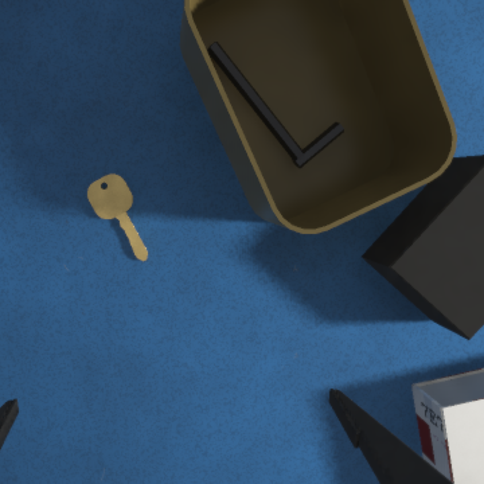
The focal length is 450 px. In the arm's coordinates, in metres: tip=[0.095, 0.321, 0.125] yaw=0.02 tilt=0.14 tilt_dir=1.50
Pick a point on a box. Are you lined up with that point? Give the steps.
Box: at (467, 244)
Going straight down, the gripper lands at: (169, 305)
Error right in the picture ≈ 0.154 m
Error up in the picture ≈ 0.038 m
Picture right, in the arm's axes = (cos(yaw), sin(yaw)) = (cos(0.02), sin(0.02)) = (1.000, 0.020)
Picture up, in the arm's axes = (-sin(yaw), cos(yaw)) = (-0.020, 1.000)
Move = error right · picture right + error up · picture up = 0.154 · (1.000, 0.020) + 0.038 · (-0.020, 1.000) = (0.153, 0.041) m
Goal = tip + move = (0.095, 0.321) + (0.153, 0.041) = (0.248, 0.362) m
Distance to move = √(0.153² + 0.041²) = 0.158 m
Lined up (within 0.02 m)? 0.158 ≥ 0.02, so no
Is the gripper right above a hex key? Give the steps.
Hex key: at (269, 116)
Going straight down, the gripper lands at: (169, 305)
Error right in the picture ≈ 0.056 m
Error up in the picture ≈ 0.107 m
Picture right, in the arm's axes = (cos(yaw), sin(yaw)) = (cos(0.02), sin(0.02)) = (1.000, 0.020)
Picture up, in the arm's axes = (-sin(yaw), cos(yaw)) = (-0.020, 1.000)
Move = error right · picture right + error up · picture up = 0.056 · (1.000, 0.020) + 0.107 · (-0.020, 1.000) = (0.054, 0.108) m
Goal = tip + move = (0.095, 0.321) + (0.054, 0.108) = (0.149, 0.429) m
Distance to move = √(0.054² + 0.108²) = 0.121 m
Lined up (within 0.02 m)? 0.121 ≥ 0.02, so no
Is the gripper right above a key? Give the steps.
Key: at (116, 207)
Going straight down, the gripper lands at: (169, 305)
Error right in the picture ≈ -0.029 m
Error up in the picture ≈ 0.059 m
Picture right, in the arm's axes = (cos(yaw), sin(yaw)) = (cos(0.02), sin(0.02)) = (1.000, 0.020)
Picture up, in the arm's axes = (-sin(yaw), cos(yaw)) = (-0.020, 1.000)
Move = error right · picture right + error up · picture up = -0.029 · (1.000, 0.020) + 0.059 · (-0.020, 1.000) = (-0.030, 0.058) m
Goal = tip + move = (0.095, 0.321) + (-0.030, 0.058) = (0.065, 0.379) m
Distance to move = √((-0.030)² + 0.058²) = 0.065 m
Lined up (within 0.02 m)? 0.065 ≥ 0.02, so no
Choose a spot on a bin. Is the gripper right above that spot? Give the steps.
Bin: at (316, 90)
Going straight down, the gripper lands at: (169, 305)
Error right in the picture ≈ 0.084 m
Error up in the picture ≈ 0.121 m
Picture right, in the arm's axes = (cos(yaw), sin(yaw)) = (cos(0.02), sin(0.02)) = (1.000, 0.020)
Picture up, in the arm's axes = (-sin(yaw), cos(yaw)) = (-0.020, 1.000)
Move = error right · picture right + error up · picture up = 0.084 · (1.000, 0.020) + 0.121 · (-0.020, 1.000) = (0.082, 0.123) m
Goal = tip + move = (0.095, 0.321) + (0.082, 0.123) = (0.177, 0.444) m
Distance to move = √(0.082² + 0.123²) = 0.148 m
Lined up (within 0.02 m)? 0.148 ≥ 0.02, so no
